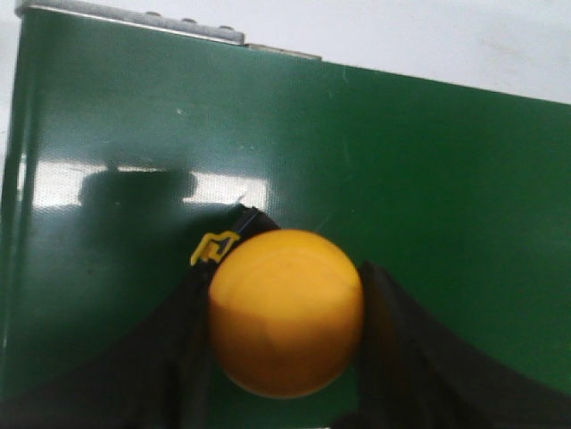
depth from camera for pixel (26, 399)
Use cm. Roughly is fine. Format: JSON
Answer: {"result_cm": 6}
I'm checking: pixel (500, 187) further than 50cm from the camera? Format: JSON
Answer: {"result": false}
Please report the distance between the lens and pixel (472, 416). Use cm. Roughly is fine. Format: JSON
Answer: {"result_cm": 6}
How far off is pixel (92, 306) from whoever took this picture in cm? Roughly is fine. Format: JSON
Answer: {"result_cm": 16}
